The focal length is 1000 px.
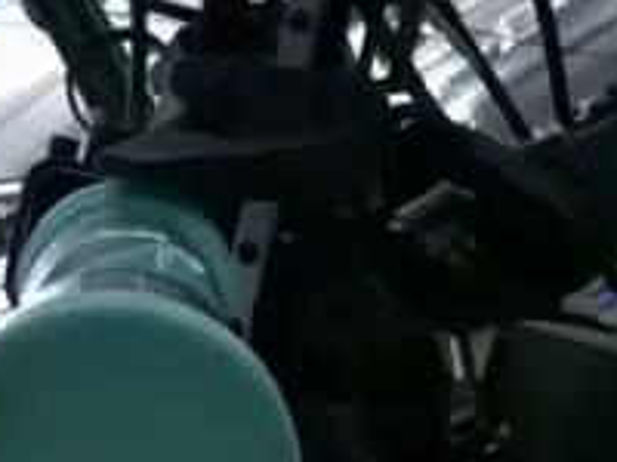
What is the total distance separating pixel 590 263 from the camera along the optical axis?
14.32 inches

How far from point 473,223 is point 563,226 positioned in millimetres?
29

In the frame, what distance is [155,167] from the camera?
0.610ft

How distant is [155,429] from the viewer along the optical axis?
10.7 centimetres

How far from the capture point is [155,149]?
19.3 cm

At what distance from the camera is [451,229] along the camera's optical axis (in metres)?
0.36

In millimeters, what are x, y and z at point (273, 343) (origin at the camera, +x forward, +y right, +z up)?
(269, -10, -30)

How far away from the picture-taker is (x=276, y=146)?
0.700 ft

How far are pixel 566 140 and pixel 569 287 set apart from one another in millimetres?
63

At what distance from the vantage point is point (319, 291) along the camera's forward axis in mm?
269

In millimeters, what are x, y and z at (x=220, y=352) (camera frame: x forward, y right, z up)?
(108, -10, -13)

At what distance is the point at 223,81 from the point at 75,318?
150mm

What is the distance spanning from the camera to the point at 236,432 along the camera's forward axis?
0.355 feet

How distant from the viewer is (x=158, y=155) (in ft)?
0.63

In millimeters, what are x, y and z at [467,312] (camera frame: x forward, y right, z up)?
(368, 54, -28)
